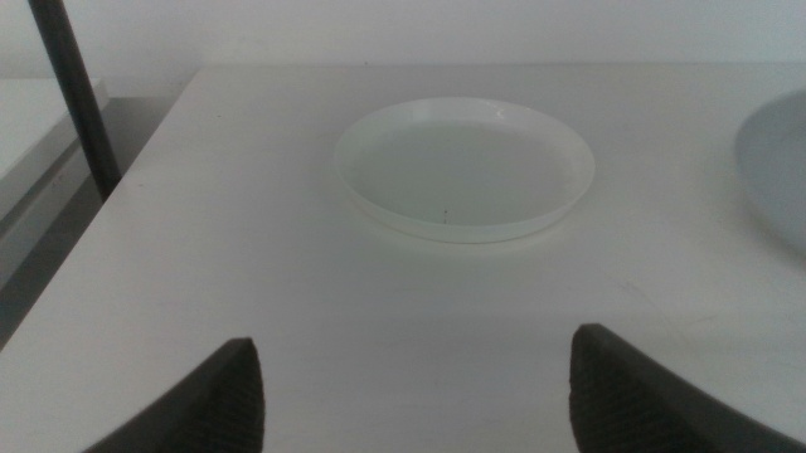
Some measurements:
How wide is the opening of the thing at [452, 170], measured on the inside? about 17.7 cm
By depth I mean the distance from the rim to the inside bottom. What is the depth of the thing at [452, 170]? about 1.6 cm
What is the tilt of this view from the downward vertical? about 54 degrees
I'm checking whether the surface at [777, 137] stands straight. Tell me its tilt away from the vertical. about 88 degrees
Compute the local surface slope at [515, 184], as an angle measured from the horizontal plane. about 1 degree
